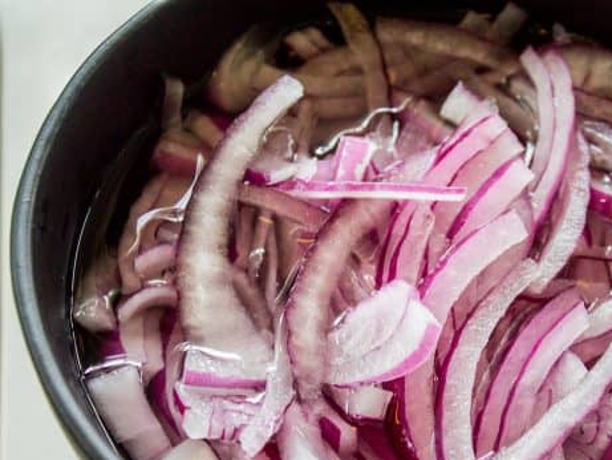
The red onion slice at x=213, y=235 and the surface at x=363, y=157 are 33 millimetres apart.
In this image, the depth of the red onion slice at x=213, y=235 is roughly 322 millimetres.
The sliced red onion at x=459, y=434 sits 299 millimetres from the camera.
The surface at x=409, y=258 and the sliced red onion at x=459, y=434 sit about 37 millimetres from each other.
From the camera's viewpoint, the farther of the surface at x=77, y=47 and the surface at x=409, y=258 is the surface at x=77, y=47.
Going straight from the surface at x=126, y=274 to the surface at x=77, y=47 covers 89 millimetres.
